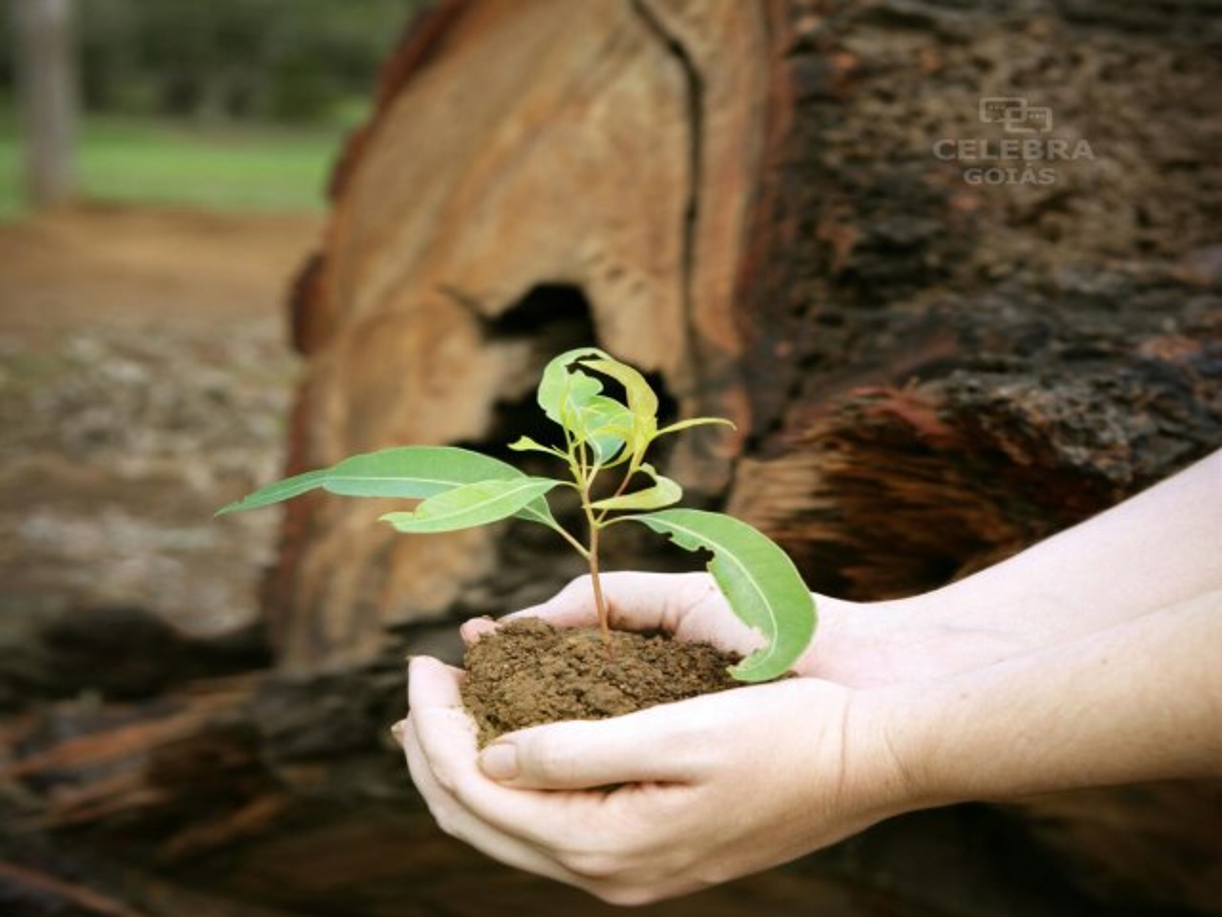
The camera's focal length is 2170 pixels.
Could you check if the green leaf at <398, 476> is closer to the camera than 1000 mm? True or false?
True
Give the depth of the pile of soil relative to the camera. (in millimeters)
Somewhere near 691 mm.
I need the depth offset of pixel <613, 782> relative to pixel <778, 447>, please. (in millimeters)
That's about -208 mm.
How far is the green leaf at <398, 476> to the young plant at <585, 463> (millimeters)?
About 61 mm.
